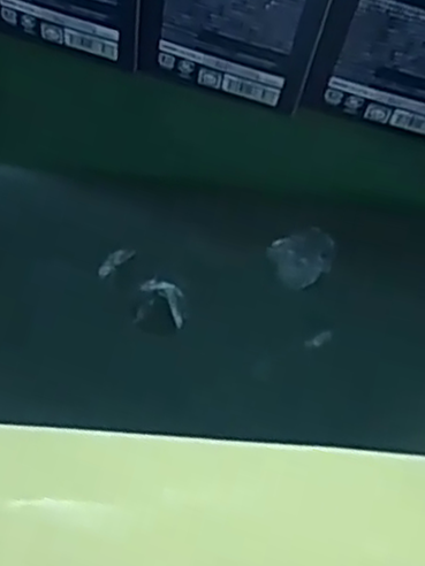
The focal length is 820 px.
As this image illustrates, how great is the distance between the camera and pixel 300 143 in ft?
1.368

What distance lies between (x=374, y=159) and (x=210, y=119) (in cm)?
8.6

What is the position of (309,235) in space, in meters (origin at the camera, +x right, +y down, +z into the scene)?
(0.044, -0.022, 0.378)

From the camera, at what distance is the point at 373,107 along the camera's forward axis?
0.399 metres

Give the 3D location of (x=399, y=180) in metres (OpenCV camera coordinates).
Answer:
(0.096, -0.053, 0.426)

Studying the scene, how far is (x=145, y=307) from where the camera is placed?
13.89 inches

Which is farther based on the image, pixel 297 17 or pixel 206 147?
pixel 206 147

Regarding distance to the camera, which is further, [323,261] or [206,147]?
[206,147]

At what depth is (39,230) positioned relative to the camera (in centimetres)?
38.1

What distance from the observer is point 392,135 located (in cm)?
41.3

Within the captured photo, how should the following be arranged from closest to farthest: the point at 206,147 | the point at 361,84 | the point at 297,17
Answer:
the point at 297,17 < the point at 361,84 < the point at 206,147

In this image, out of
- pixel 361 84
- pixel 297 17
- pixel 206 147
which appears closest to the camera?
pixel 297 17

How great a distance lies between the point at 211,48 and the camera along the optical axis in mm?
382

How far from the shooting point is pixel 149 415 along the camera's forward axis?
35.4cm

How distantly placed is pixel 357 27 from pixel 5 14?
17.3cm

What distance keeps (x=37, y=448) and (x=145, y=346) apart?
6.4 centimetres

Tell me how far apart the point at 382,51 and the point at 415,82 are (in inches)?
0.94

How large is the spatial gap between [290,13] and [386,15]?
0.131 ft

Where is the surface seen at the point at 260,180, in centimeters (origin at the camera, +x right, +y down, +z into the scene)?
(2.5, -5.4, 43.1)

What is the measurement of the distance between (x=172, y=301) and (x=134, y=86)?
0.426ft

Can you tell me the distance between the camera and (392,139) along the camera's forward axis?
1.359ft

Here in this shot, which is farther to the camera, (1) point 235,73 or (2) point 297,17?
(1) point 235,73

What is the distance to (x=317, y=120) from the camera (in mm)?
410
